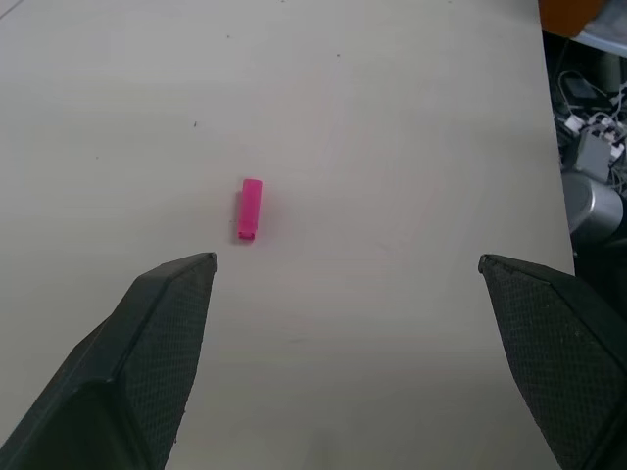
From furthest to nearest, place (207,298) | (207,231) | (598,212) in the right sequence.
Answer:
(598,212) → (207,231) → (207,298)

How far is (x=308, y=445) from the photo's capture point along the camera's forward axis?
13.4 cm

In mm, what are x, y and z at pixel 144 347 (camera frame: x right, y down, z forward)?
(-27, 18, 62)

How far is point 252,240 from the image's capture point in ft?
0.63

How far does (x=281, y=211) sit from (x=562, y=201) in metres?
0.18

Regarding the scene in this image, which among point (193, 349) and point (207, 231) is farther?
point (207, 231)

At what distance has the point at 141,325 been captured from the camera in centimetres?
6.3

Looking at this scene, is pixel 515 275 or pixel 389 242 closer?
pixel 515 275

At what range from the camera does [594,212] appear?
37.4cm

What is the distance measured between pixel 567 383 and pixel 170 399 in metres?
0.07

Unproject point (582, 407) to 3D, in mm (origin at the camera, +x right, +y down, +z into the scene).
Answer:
(45, 29, 64)

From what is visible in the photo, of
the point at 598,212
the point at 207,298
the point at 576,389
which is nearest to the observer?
the point at 576,389

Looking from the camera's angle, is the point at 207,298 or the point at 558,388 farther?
the point at 207,298

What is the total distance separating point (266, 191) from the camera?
0.688 ft

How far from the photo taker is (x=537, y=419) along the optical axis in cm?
7.7

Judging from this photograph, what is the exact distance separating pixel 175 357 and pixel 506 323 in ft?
0.24

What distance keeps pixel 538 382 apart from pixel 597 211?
378 millimetres

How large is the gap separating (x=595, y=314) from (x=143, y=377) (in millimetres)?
76

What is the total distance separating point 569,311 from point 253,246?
14.5 centimetres

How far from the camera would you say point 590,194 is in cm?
38.1

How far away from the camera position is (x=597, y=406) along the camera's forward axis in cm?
6.1

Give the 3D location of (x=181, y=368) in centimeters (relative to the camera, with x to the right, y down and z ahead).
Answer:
(-2.6, 2.6, 7.7)

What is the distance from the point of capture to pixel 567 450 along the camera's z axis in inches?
2.65
